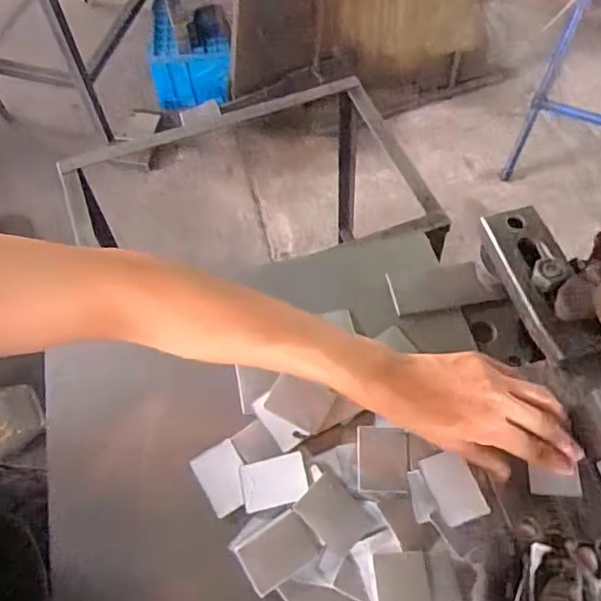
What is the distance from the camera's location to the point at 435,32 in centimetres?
159.4

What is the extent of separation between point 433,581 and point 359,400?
5.03 inches

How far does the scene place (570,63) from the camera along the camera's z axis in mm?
1860

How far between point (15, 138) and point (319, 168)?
0.910 m

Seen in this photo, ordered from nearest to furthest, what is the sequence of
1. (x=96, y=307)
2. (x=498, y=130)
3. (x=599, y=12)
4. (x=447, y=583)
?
1. (x=96, y=307)
2. (x=447, y=583)
3. (x=498, y=130)
4. (x=599, y=12)

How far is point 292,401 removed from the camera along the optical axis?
0.448m

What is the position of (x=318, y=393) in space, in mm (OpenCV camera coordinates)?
(14, 73, 449)

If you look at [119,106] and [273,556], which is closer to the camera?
[273,556]

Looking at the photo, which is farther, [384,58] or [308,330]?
[384,58]

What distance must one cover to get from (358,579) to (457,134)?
4.920ft

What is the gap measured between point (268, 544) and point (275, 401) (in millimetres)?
103

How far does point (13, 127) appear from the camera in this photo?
1685 mm

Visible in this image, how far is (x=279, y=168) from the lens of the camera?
1618 mm

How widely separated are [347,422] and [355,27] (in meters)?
1.432

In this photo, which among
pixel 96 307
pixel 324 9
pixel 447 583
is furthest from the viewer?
pixel 324 9

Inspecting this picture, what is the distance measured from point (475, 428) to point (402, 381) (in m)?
0.055

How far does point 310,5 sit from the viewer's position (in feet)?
4.813

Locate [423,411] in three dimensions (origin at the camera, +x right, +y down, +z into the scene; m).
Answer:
(0.081, 0.073, 0.377)

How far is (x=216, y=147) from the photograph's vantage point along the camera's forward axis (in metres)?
1.644

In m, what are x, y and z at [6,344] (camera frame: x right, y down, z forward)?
(-0.155, 0.023, 0.303)

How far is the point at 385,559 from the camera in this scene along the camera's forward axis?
38.7 cm

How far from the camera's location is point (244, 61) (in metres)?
1.654

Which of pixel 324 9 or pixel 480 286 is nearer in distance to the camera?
pixel 480 286
